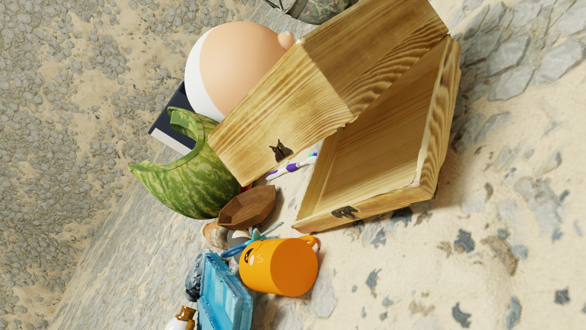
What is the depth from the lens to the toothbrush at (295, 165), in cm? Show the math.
Edge pixels: (266, 179), (316, 156)
Real span parallel to the image plane: about 11.1 cm
Span in pixels = sqrt((316 - 266)^2 + (179 - 156)^2) = 55 px
Focal length: about 420 px
Depth = focal length * real span / span in pixels = 420 * 11.1 / 55 = 84.8 cm
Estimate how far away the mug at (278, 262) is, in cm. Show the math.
Edge pixels: (238, 266), (318, 266)
Real span parallel to the image plane: about 11.6 cm
Span in pixels = 318 - 238 = 80 px
Depth = focal length * real span / span in pixels = 420 * 11.6 / 80 = 60.9 cm
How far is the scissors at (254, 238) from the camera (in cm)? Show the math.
Edge pixels: (220, 256), (283, 222)
Real span parallel to the image plane: about 11.4 cm
Span in pixels = sqrt((283 - 220)^2 + (256 - 222)^2) = 72 px
Depth = focal length * real span / span in pixels = 420 * 11.4 / 72 = 66.5 cm
